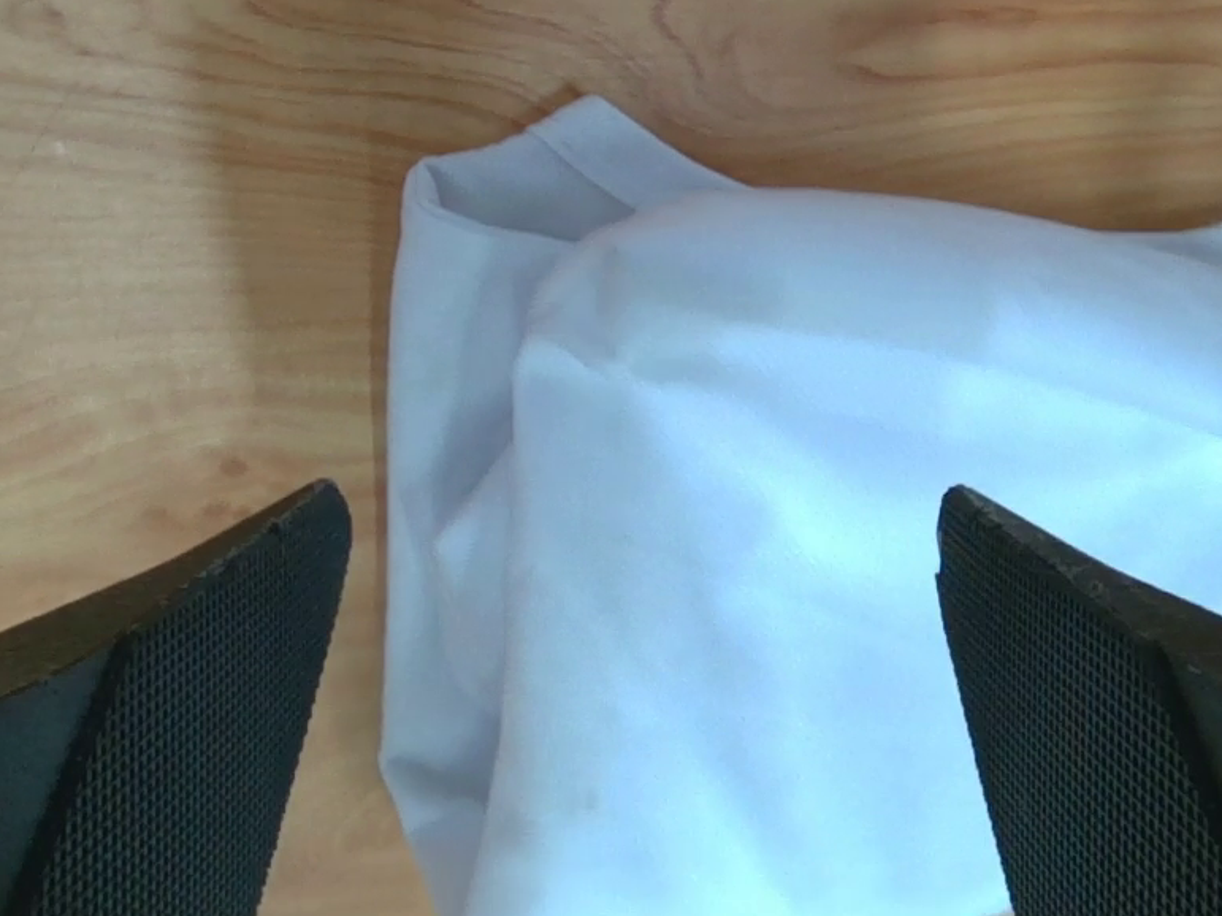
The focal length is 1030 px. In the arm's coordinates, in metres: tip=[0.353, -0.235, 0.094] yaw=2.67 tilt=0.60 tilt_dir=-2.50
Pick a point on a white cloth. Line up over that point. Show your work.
White cloth: at (712, 362)
Where the gripper would land: (564, 388)
Error right in the picture: about 0.028 m
Error up in the picture: about 0.004 m
Picture right, in the arm's axes = (cos(yaw), sin(yaw)) = (cos(2.67), sin(2.67)) = (-0.891, 0.454)
Picture up, in the arm's axes = (-sin(yaw), cos(yaw)) = (-0.454, -0.891)
Move = error right * picture right + error up * picture up = 0.028 * (-0.891, 0.454) + 0.004 * (-0.454, -0.891) = (-0.027, 0.009) m
Goal = tip + move = (0.353, -0.235) + (-0.027, 0.009) = (0.326, -0.226) m
Length of the move = sqrt((-0.027)^2 + 0.009^2) = 0.028 m
Already lined up (within 0.02 m)? 0.028 >= 0.02, so no
